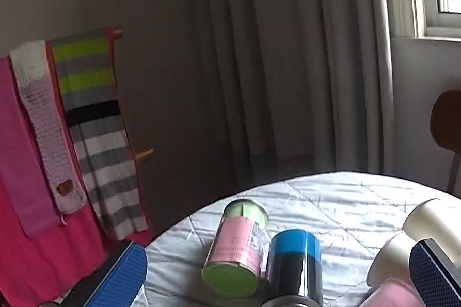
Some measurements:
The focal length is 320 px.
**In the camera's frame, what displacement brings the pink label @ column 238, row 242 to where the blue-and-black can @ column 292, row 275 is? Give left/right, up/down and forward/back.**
Right: 2.4 in; down: 0.7 in; back: 2.2 in

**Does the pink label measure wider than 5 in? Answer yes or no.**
No

